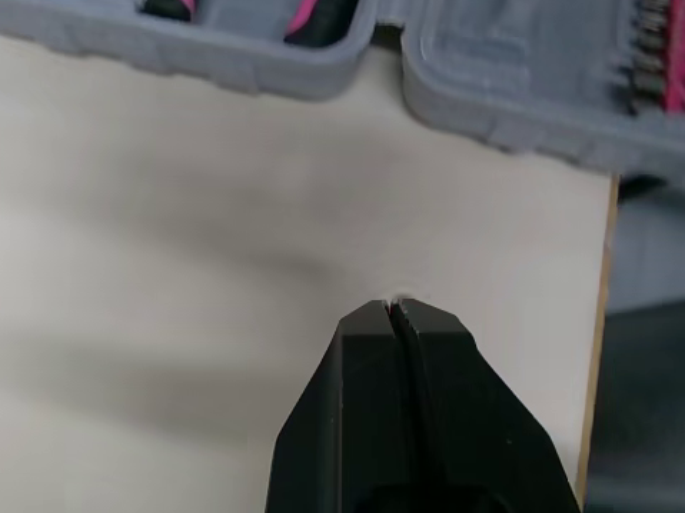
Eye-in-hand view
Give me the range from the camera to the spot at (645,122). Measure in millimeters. 141 millimeters
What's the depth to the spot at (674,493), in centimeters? 22.5 centimeters
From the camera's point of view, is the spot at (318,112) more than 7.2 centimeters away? Yes
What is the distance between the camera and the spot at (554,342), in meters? 0.140 meters
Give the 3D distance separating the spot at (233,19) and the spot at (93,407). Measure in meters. 0.111 meters
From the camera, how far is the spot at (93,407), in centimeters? 12.7 centimeters
